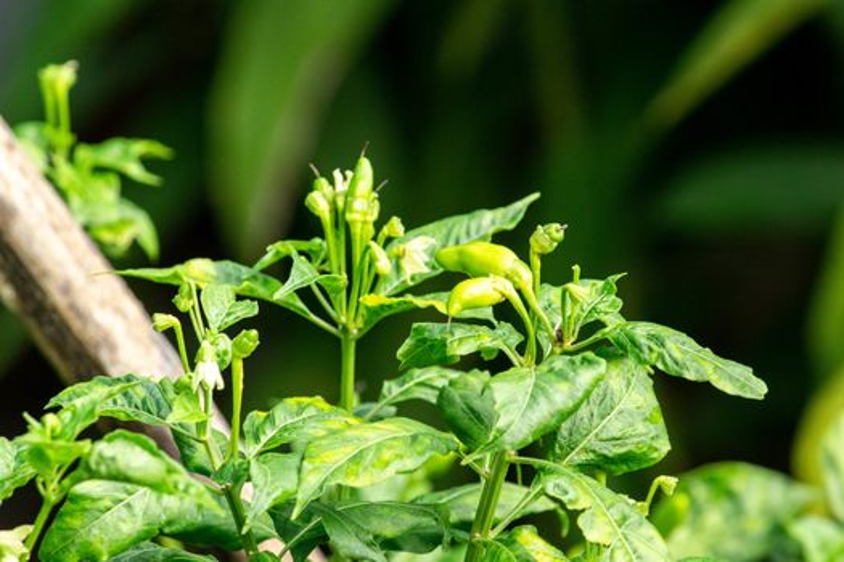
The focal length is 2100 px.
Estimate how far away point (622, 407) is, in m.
0.600
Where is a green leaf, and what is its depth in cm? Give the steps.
Position in the image: (224, 276)
Endpoints: (118, 272), (312, 313)
Apparent span = √((312 - 118)² + (313 - 272)²) = 198 px
Actual span ≈ 6.1 cm
Distance = focal length · actual span / apparent span = 2100 · 6.1 / 198 = 64.7 cm
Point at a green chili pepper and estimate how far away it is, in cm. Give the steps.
Position in the image: (494, 265)
Endpoints: (444, 248), (553, 329)
Apparent span = √((553 - 444)² + (329 - 248)²) = 136 px
Actual span ≈ 3.8 cm
Distance = focal length · actual span / apparent span = 2100 · 3.8 / 136 = 58.7 cm
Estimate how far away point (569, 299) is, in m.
0.590
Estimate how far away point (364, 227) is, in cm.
61.9
